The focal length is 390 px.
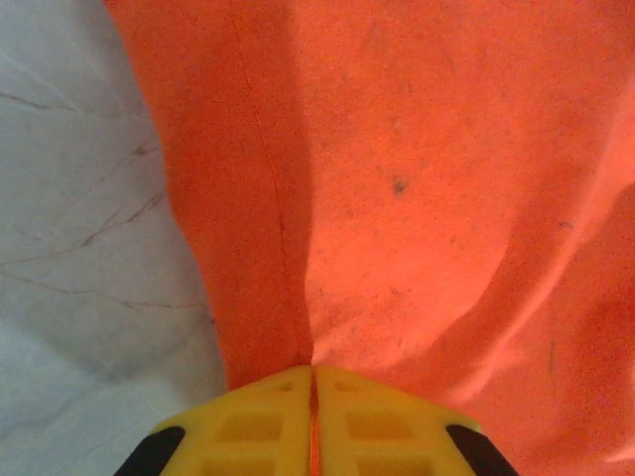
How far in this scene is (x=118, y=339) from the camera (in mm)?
75

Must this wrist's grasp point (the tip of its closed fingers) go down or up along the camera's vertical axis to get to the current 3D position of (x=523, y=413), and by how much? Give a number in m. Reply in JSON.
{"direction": "down", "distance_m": 0.025}

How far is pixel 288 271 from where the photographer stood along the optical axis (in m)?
0.088

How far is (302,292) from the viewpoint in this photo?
91 millimetres

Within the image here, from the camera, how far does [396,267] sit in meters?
0.100

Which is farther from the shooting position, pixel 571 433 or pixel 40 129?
pixel 571 433

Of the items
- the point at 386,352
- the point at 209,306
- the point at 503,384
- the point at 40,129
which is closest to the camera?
the point at 40,129

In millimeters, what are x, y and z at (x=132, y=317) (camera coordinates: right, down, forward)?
(-35, 15, 75)

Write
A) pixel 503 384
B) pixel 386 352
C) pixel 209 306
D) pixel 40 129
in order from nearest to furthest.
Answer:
1. pixel 40 129
2. pixel 209 306
3. pixel 386 352
4. pixel 503 384

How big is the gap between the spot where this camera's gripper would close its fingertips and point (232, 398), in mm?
26

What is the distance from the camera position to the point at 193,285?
0.080 meters

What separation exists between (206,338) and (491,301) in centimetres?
8.4

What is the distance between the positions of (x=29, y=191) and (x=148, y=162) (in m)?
0.019

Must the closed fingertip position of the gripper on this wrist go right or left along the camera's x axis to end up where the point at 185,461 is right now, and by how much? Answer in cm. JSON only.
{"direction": "left", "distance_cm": 1.9}

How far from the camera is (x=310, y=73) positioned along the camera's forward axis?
8.2 cm

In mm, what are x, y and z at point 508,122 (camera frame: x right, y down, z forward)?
(55, -33, 109)

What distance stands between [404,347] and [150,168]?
7.9cm

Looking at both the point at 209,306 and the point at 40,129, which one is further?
the point at 209,306

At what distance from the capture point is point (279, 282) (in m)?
0.087

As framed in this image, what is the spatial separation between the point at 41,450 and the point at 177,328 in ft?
0.105

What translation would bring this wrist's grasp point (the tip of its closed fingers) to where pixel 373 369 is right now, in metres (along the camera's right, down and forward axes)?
(0.016, 0.000, 0.011)

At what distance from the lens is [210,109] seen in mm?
75

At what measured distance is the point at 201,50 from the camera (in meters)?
0.071

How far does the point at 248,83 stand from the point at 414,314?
0.071 meters

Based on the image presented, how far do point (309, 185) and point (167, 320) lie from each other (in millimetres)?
41

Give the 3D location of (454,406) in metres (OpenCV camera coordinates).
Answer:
(0.043, 0.051, 0.117)

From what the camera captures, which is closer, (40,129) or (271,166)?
(40,129)
